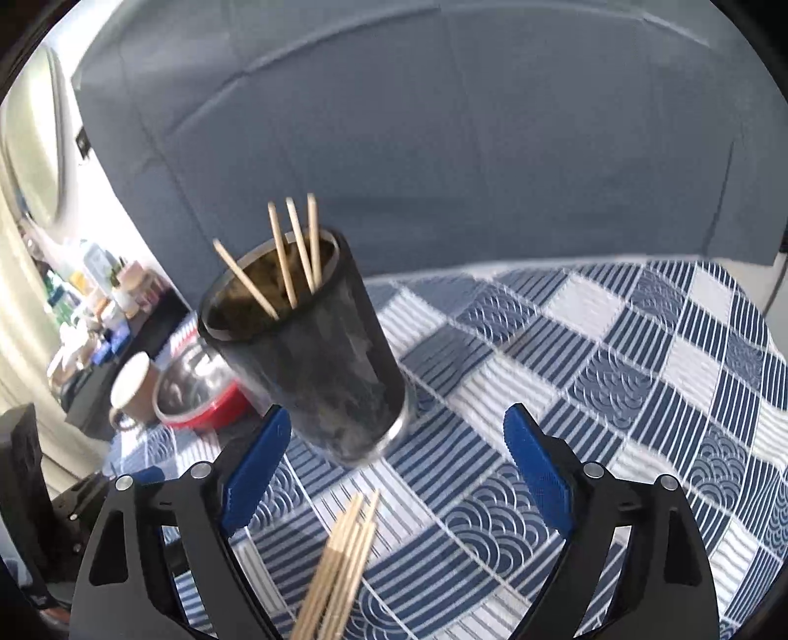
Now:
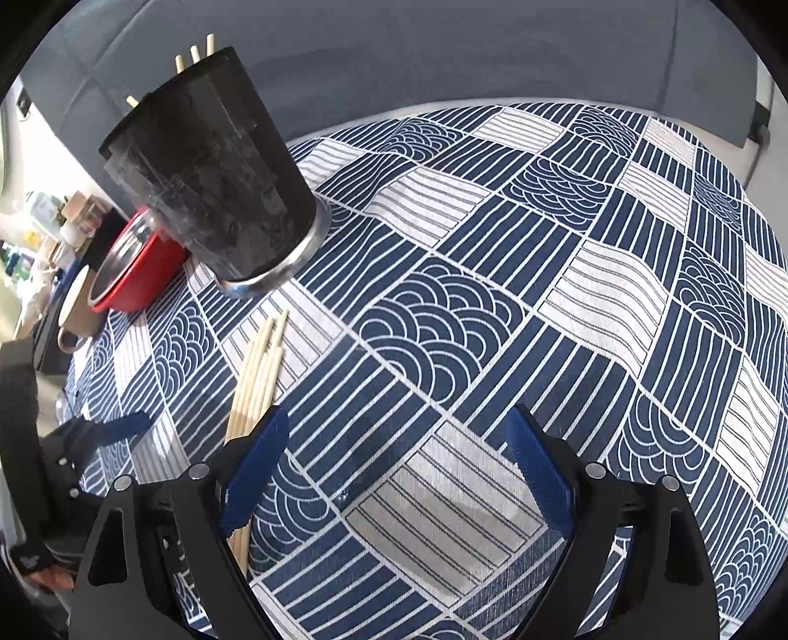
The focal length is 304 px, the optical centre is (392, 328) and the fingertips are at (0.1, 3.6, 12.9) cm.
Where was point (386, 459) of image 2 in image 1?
[458, 609]
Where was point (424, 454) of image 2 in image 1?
[485, 607]
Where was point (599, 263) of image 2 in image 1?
[632, 465]
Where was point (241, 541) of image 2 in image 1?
out of view
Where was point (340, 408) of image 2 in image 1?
[426, 575]
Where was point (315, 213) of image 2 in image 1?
[406, 399]
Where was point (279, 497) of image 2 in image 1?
[368, 629]
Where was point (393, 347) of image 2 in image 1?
[471, 534]
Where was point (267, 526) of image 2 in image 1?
out of view
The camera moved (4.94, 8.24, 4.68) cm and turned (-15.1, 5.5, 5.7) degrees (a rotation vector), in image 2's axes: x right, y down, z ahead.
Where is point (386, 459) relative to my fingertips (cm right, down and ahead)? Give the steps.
Match in image 1: (458, 609)
Lens distortion: too large to triangulate
Estimated depth: about 13.9 cm
Right of the camera: about -0.3 cm
Down from the camera: about 6.4 cm
From the fingertips = (right, down, depth) - fingertips = (-0.3, 6.4, 13.9) - (0.1, 3.6, 12.9) = (-0.4, 2.8, 1.0) cm
Would the fingertips close on that exact spot? no
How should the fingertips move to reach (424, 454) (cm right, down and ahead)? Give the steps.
Match in image 1: (485, 607)
Lens distortion: too large to triangulate
Estimated depth: about 13.6 cm
Right of the camera: about 1.5 cm
Down from the camera: about 6.0 cm
From the fingertips = (right, down, depth) - fingertips = (1.5, 6.0, 13.6) - (0.1, 3.6, 12.9) = (1.4, 2.4, 0.7) cm
Would the fingertips close on that exact spot? no
